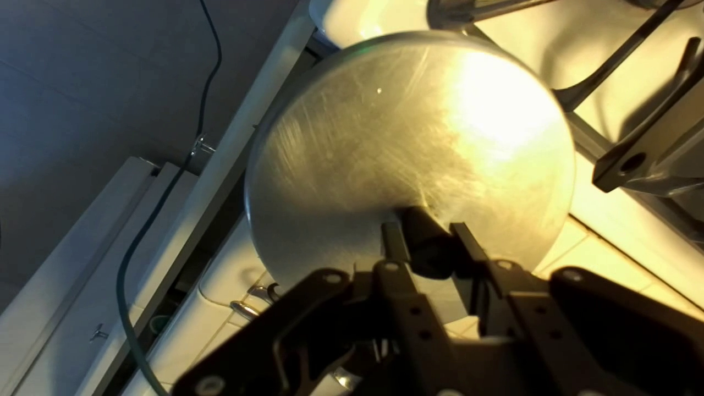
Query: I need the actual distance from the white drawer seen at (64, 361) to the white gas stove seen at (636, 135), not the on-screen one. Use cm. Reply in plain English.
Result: roughly 87cm
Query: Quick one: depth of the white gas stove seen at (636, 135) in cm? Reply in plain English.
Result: Estimated at 24cm.
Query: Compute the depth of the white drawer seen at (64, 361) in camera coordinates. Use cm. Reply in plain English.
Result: The white drawer seen at (64, 361) sits about 70cm away.
